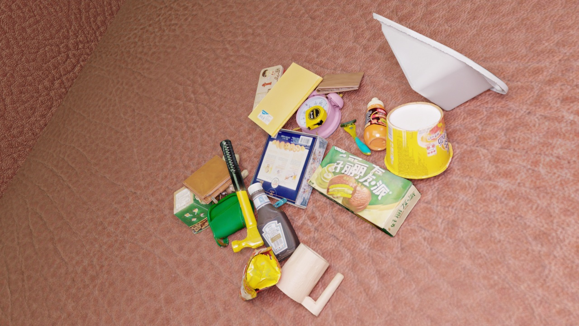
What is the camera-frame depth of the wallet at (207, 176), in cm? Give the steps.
Edge pixels: (189, 190), (225, 162)
True size across the view ≈ 12.7 cm
Size in the image = √((225 − 189)² + (190 − 162)²) = 46 px
Focal length ≈ 420 px
Depth = focal length × true size / size in the image = 420 × 12.7 / 46 = 116.0 cm
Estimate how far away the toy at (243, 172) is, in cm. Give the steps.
Edge pixels: (235, 154), (234, 191)
True size across the view ≈ 11.0 cm
Size in the image = √((235 − 234)² + (191 − 154)²) = 37 px
Depth = focal length × true size / size in the image = 420 × 11.0 / 37 = 124.9 cm
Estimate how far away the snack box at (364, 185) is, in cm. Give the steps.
Edge pixels: (322, 161), (409, 213)
True size across the view ≈ 22.8 cm
Size in the image = √((409 − 322)² + (213 − 161)²) = 101 px
Depth = focal length × true size / size in the image = 420 × 22.8 / 101 = 94.8 cm
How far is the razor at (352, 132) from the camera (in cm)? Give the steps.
Edge pixels: (351, 120), (367, 155)
True size across the view ≈ 9.5 cm
Size in the image = √((367 − 351)² + (155 − 120)²) = 38 px
Depth = focal length × true size / size in the image = 420 × 9.5 / 38 = 105.0 cm
